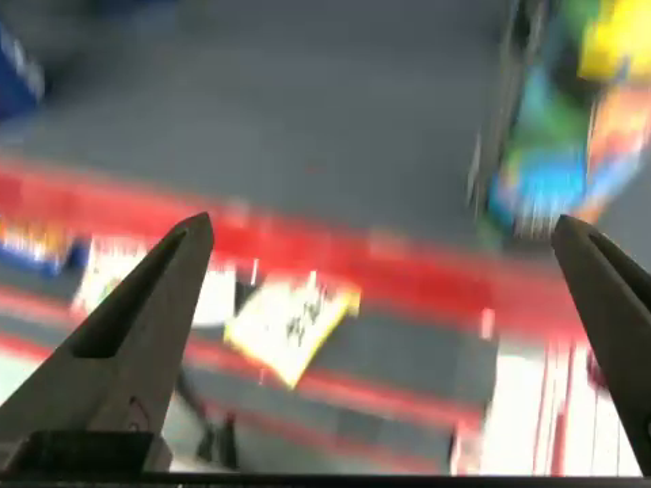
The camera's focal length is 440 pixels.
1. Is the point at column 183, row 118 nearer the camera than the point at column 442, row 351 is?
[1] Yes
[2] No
1
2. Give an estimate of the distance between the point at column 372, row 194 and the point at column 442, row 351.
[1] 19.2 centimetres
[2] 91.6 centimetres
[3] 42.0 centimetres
3
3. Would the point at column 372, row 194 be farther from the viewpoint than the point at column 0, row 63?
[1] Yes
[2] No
2
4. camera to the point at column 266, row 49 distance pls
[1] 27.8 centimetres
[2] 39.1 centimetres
1
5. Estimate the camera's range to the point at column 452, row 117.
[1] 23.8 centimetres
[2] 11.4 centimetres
1
